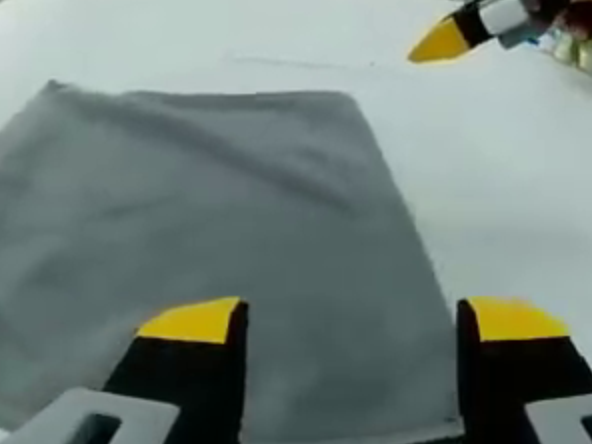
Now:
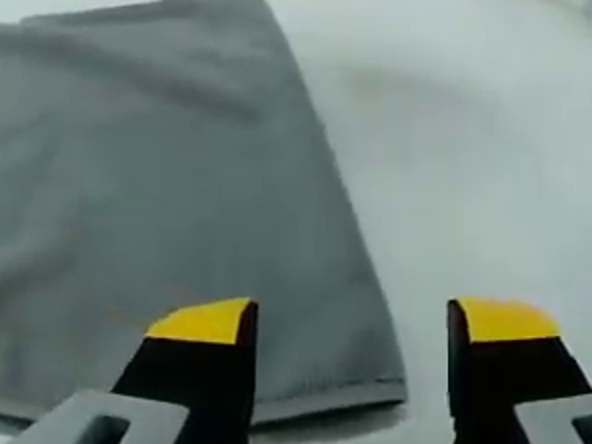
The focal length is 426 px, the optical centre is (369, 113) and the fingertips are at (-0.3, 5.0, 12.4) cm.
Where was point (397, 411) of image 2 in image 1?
out of view
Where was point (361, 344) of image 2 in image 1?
[430, 395]
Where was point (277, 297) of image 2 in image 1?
[361, 357]
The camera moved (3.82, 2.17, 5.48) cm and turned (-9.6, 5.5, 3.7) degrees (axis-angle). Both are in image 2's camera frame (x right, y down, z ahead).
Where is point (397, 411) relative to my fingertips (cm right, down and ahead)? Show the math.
Same point in image 1: out of view, so can't triangulate
Estimated depth ≈ 13.9 cm
Right of the camera ≈ 1.1 cm
Down from the camera ≈ 11.8 cm
From the fingertips = (right, down, depth) - fingertips = (1.1, 11.8, 13.9) - (-0.3, 5.0, 12.4) = (1.4, 6.8, 1.5) cm
Between the fingers? no
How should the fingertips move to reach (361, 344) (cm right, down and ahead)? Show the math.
Same point in image 1: (430, 395)
Lens distortion: too large to triangulate
Estimated depth ≈ 16.1 cm
Right of the camera ≈ -0.3 cm
Down from the camera ≈ 9.8 cm
From the fingertips = (right, down, depth) - fingertips = (-0.3, 9.8, 16.1) - (-0.3, 5.0, 12.4) = (0.0, 4.8, 3.7) cm
Between the fingers? no
